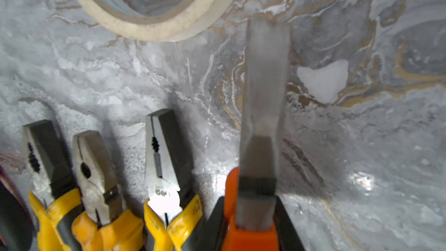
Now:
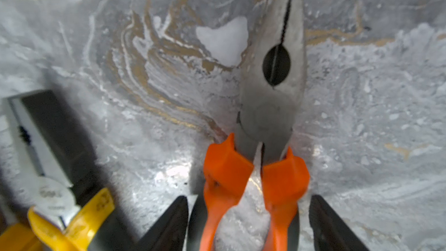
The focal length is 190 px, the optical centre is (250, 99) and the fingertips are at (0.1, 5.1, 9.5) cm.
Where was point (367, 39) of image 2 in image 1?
out of view
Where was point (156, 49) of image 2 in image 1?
[259, 84]
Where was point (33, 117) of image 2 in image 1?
[163, 131]
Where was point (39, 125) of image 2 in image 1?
[166, 138]
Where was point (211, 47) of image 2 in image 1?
[309, 84]
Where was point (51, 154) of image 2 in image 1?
[170, 161]
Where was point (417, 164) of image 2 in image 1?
out of view
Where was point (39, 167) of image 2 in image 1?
[159, 171]
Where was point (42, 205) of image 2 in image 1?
[154, 201]
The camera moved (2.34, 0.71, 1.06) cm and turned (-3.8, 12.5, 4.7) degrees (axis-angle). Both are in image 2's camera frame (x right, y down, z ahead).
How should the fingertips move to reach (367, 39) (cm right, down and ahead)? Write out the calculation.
Same point in image 1: out of view, so can't triangulate
Depth ≈ 7.8 cm
Right of the camera ≈ 4.9 cm
Down from the camera ≈ -2.3 cm
Offset = (right, down, depth) - fingertips = (4.9, -2.3, 7.8) - (0.1, 5.1, 9.5) = (4.8, -7.4, -1.7) cm
If I closed now, would that point be between the fingertips? no
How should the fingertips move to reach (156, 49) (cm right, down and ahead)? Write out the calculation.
Same point in image 1: (259, 84)
Lens distortion: small
With the camera's turn undone = (259, 84) rotated by (3.8, -12.5, -4.7) degrees = (215, 72)
Disparity in x = 215 - 156 = 59 px
Pixels from centre = 215 - 250 = -35 px
Depth = (focal length × move right - pixels from centre × move ahead) / disparity = (190 × 2.34 - (-35) × 1.06) / 59 = (444.6 - (-37.1)) / 59 = 481.7 / 59 = 8.2 cm
Right of the camera ≈ -4.0 cm
Down from the camera ≈ -2.0 cm
Offset = (right, down, depth) - fingertips = (-4.0, -2.0, 8.2) - (0.1, 5.1, 9.5) = (-4.1, -7.1, -1.3) cm
If I closed now, would that point be between the fingertips? no
